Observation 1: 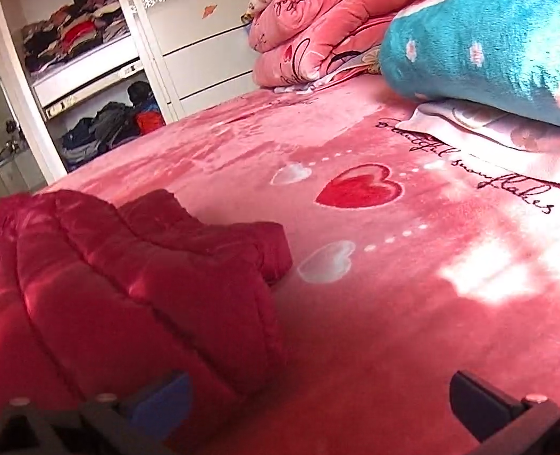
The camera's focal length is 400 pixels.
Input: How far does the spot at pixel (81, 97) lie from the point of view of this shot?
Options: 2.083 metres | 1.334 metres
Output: 2.083 metres
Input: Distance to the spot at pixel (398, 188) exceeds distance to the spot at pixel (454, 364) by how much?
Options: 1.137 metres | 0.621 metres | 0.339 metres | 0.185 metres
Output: 0.185 metres
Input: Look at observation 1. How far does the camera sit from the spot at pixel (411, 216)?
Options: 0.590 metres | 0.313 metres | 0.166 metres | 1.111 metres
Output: 0.313 metres
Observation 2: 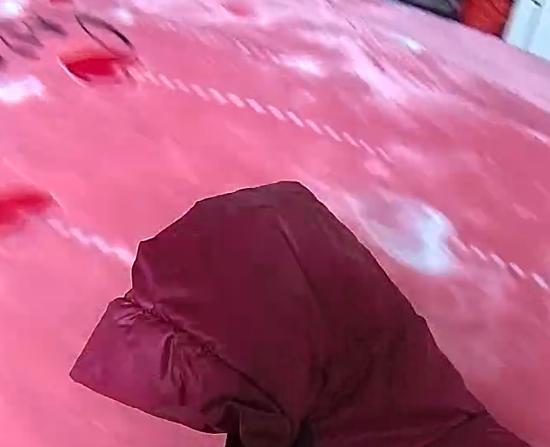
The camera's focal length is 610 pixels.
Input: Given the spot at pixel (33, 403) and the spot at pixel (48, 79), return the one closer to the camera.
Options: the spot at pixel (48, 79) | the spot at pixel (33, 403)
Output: the spot at pixel (33, 403)
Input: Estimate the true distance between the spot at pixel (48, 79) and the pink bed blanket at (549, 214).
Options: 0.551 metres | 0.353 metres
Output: 0.353 metres
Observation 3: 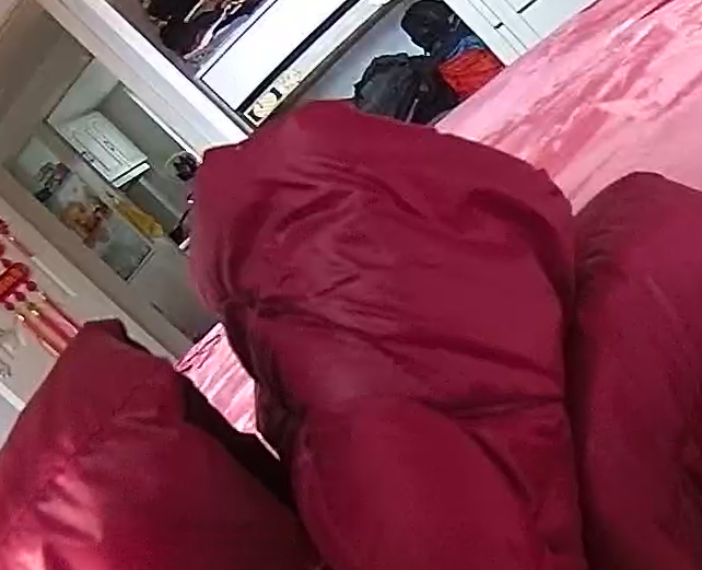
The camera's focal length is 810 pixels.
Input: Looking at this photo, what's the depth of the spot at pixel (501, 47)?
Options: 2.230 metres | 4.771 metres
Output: 2.230 metres
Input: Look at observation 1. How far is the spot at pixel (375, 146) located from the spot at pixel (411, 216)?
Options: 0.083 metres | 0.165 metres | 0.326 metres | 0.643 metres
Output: 0.165 metres
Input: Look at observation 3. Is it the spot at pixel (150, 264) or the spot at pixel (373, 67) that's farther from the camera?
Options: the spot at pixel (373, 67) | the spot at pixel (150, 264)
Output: the spot at pixel (150, 264)
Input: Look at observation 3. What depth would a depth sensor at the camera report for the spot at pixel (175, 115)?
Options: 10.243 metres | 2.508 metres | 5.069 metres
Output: 2.508 metres
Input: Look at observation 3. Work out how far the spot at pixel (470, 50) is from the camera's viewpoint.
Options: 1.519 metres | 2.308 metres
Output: 2.308 metres
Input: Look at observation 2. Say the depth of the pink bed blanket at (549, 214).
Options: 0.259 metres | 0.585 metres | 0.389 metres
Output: 0.389 metres
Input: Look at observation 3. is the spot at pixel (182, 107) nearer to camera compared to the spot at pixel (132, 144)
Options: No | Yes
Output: Yes
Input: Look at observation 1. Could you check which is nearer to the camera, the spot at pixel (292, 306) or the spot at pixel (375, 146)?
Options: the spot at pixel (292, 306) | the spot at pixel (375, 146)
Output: the spot at pixel (292, 306)
